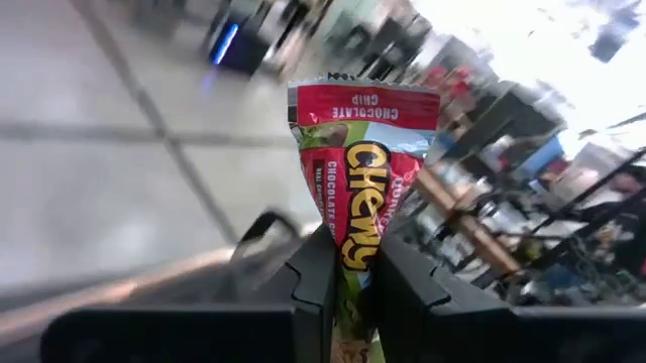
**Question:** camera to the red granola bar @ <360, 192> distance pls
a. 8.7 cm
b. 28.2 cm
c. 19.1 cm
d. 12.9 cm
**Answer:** a

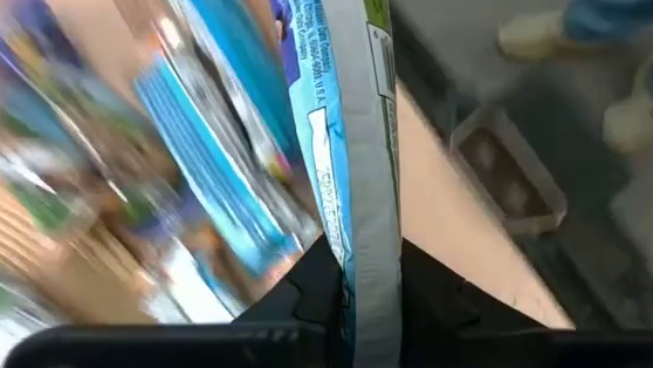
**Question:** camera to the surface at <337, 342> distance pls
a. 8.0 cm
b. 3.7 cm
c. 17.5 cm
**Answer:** a

